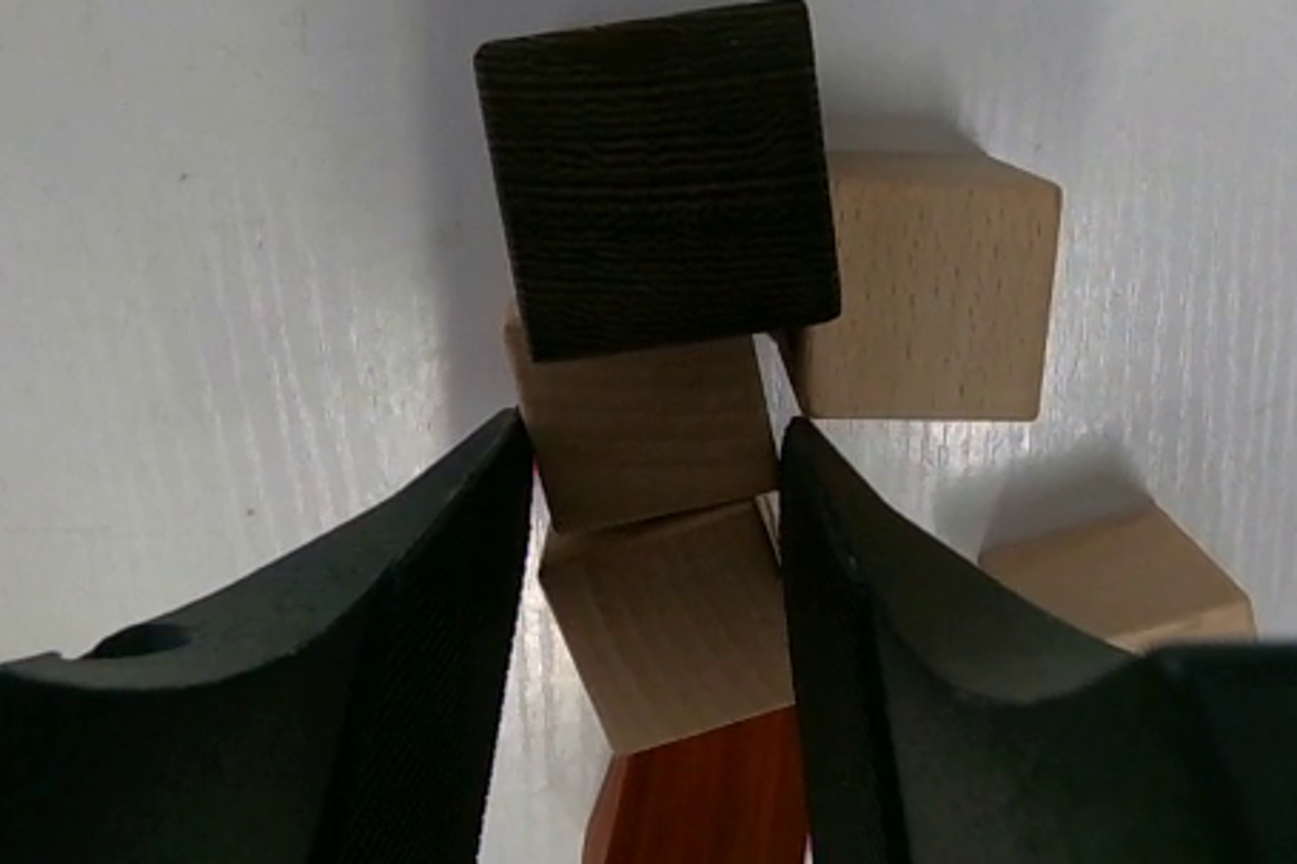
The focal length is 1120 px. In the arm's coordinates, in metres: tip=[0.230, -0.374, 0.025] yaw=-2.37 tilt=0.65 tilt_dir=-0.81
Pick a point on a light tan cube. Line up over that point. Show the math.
Light tan cube: at (645, 434)
Spot straight below the gripper: (649, 433)
Offset right in the image ≈ 0.000 m
Offset up in the image ≈ 0.004 m
Image right, in the arm's axes = (cos(yaw), sin(yaw)) = (cos(-2.37), sin(-2.37)) = (-0.717, -0.697)
Image up, in the arm's axes = (-sin(yaw), cos(yaw)) = (0.697, -0.717)
Move = offset right · image right + offset up · image up = 0.000 · (-0.717, -0.697) + 0.004 · (0.697, -0.717) = (0.003, -0.003) m
New position = tip + move = (0.230, -0.374) + (0.003, -0.003) = (0.233, -0.377) m
Length of the move = √(0.003² + (-0.003)²) = 0.004 m
Lined up already (within 0.02 m)? 0.004 < 0.02, so yes
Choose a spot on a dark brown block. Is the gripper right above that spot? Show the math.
Dark brown block: at (657, 144)
Spot straight below the gripper: (649, 433)
Offset right in the image ≈ 0.002 m
Offset up in the image ≈ 0.042 m
Image right, in the arm's axes = (cos(yaw), sin(yaw)) = (cos(-2.37), sin(-2.37)) = (-0.717, -0.697)
Image up, in the arm's axes = (-sin(yaw), cos(yaw)) = (0.697, -0.717)
Move = offset right · image right + offset up · image up = 0.002 · (-0.717, -0.697) + 0.042 · (0.697, -0.717) = (0.028, -0.032) m
New position = tip + move = (0.230, -0.374) + (0.028, -0.032) = (0.258, -0.406) m
Length of the move = √(0.028² + (-0.032)²) = 0.043 m
Lined up (within 0.02 m)? 0.043 ≥ 0.02, so no
